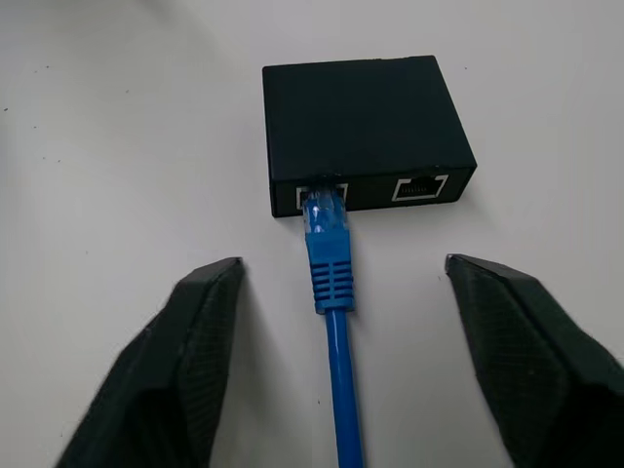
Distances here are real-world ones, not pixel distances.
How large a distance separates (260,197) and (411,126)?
49mm

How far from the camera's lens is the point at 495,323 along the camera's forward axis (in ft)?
0.25

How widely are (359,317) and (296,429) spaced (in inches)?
1.22

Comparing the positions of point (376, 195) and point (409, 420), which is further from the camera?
point (376, 195)

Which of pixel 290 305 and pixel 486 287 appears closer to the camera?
pixel 486 287

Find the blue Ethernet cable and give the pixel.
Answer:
(328, 253)

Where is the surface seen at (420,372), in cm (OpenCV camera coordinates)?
(2.8, 3.4, 9.4)

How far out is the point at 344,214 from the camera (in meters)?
0.10

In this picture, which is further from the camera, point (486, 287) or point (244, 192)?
point (244, 192)

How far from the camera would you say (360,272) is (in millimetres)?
107

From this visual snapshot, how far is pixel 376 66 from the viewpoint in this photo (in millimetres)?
122

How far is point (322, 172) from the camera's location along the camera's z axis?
0.335ft

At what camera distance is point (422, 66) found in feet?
0.40

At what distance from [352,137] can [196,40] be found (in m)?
0.09

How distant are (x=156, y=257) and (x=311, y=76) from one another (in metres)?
0.07

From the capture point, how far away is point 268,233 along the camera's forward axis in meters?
0.11

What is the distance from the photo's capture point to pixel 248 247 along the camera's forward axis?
11.0cm

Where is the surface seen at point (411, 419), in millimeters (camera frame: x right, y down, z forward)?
(25, 43, 89)
